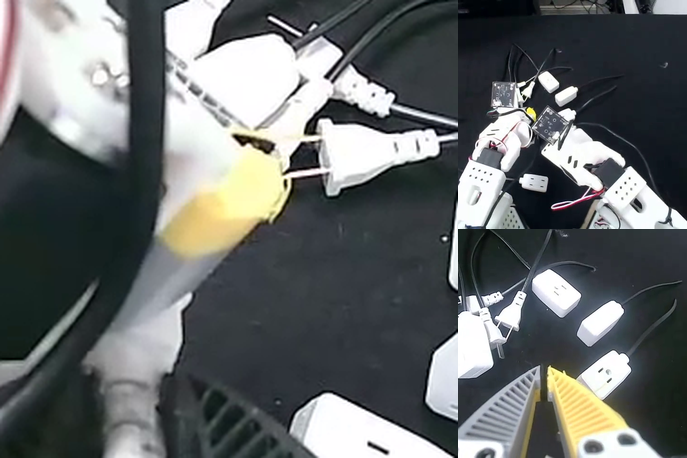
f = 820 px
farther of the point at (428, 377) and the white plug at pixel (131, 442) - the point at (428, 377)
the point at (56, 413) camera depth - 4.4 inches
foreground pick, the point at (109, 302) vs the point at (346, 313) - the point at (109, 302)
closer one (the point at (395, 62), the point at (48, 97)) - the point at (48, 97)
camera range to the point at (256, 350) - 9.6 inches
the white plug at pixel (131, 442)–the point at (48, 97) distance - 2.3 inches
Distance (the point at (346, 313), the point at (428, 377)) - 1.2 inches
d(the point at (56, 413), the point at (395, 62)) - 9.1 inches
